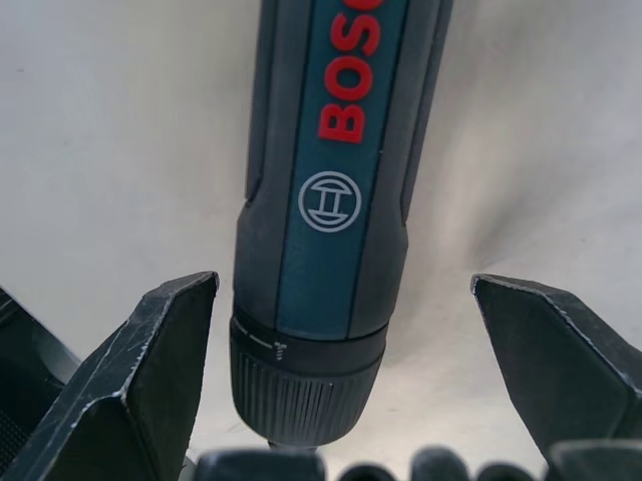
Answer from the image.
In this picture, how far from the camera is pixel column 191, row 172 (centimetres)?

11.0

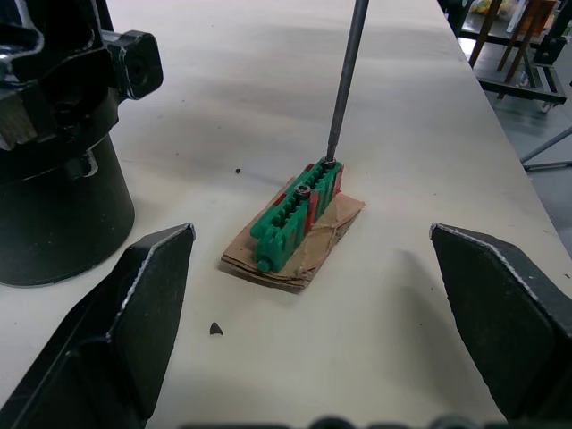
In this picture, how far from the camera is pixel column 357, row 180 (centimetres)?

14.2

